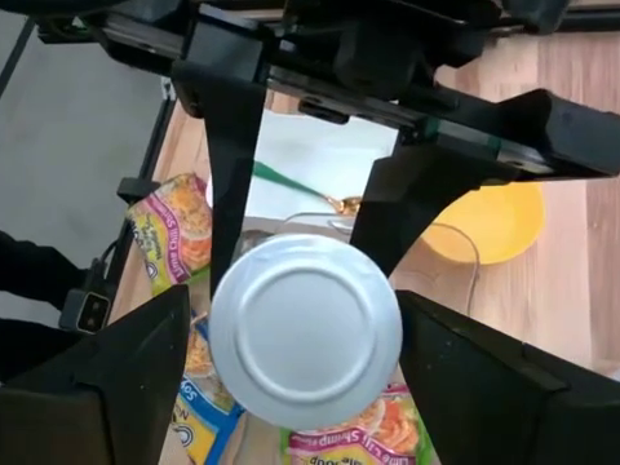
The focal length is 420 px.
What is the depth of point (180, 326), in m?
0.094
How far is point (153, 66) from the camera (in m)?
0.164
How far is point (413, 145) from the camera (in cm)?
15.2
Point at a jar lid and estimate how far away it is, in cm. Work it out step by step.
Location: (306, 331)
Edge pixels: (305, 234), (305, 430)
Size in the image = 430 - 234 = 196 px
Physical size ~ 4.5 cm
Distance from the camera = focal length * physical size / size in the image = 420 * 4.5 / 196 = 9.6 cm
